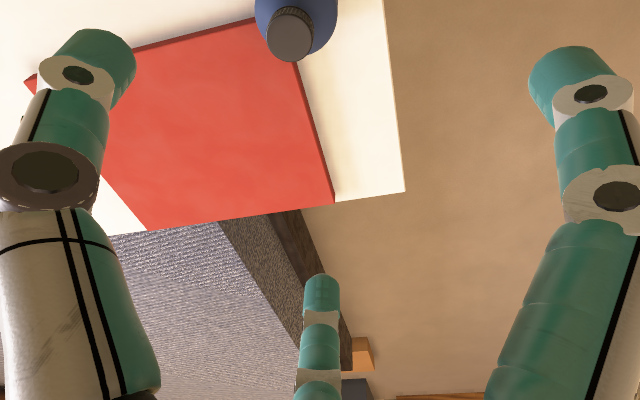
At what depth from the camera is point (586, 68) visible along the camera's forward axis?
0.080m

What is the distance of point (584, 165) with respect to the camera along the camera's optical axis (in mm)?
65

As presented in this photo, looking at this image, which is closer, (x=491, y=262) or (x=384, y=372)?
(x=491, y=262)

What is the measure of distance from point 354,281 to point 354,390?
1254 mm

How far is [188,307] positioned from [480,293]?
1.435 m

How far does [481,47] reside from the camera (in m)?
1.029

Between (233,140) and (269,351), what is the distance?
1.132 metres

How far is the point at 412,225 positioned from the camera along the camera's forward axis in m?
1.542

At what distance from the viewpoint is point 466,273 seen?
5.766 ft

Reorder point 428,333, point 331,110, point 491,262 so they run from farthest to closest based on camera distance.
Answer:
point 428,333 > point 491,262 > point 331,110

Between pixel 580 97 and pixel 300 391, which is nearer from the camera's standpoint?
pixel 580 97

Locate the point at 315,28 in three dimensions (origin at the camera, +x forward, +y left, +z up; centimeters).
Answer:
(23.2, 0.3, 10.8)

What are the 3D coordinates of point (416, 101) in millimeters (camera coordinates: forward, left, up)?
(1150, -303, 309)

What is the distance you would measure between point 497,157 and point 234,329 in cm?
108.1

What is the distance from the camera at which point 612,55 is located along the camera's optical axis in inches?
40.51

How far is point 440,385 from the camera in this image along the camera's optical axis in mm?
2723

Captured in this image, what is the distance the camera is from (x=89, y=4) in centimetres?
31.7

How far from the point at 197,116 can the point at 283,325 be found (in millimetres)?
965

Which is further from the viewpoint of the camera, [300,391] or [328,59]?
[328,59]

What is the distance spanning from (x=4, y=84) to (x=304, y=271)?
1.138 meters

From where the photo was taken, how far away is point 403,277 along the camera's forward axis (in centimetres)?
180.1

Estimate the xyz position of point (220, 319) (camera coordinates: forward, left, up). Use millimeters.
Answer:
(1184, 322, -386)

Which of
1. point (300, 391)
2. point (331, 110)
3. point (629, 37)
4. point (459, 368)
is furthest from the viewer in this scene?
point (459, 368)
